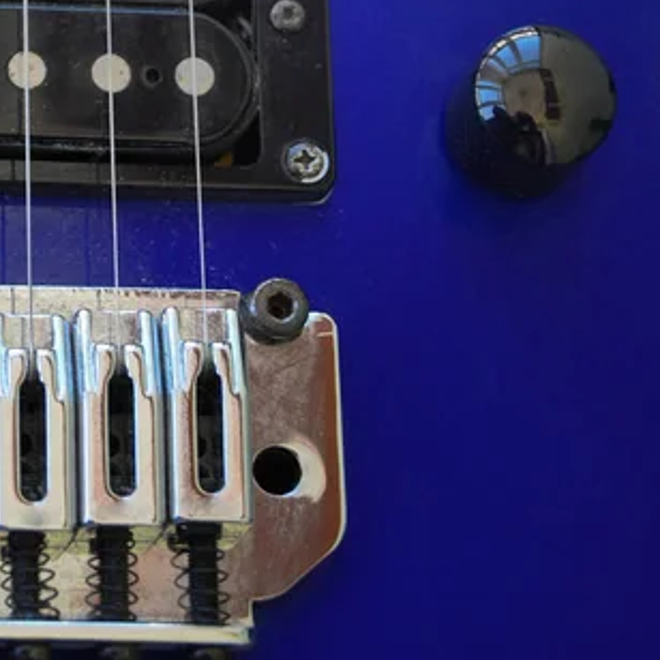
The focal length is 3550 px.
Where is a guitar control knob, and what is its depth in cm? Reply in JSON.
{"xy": [530, 112], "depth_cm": 43.7}
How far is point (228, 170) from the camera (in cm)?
44.6
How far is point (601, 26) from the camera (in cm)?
46.0
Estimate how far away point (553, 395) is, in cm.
44.1
